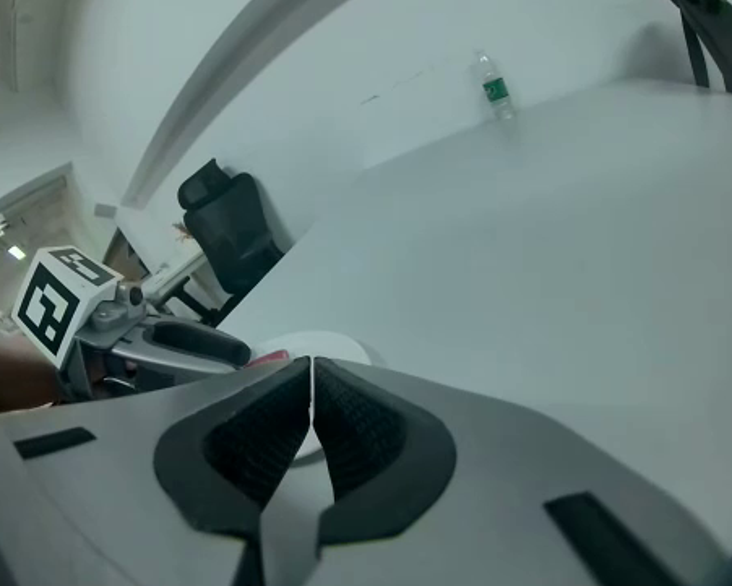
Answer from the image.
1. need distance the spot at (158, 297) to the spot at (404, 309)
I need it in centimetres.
roughly 144.7 cm
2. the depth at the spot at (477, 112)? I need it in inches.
Looks like 26.0 in.
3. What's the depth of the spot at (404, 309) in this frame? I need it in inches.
Looks like 9.2 in.
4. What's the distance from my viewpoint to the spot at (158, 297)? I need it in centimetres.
The depth is 107.7 cm.
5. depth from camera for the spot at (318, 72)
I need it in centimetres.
Somewhere near 65.9 cm.
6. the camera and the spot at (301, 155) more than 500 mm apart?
yes
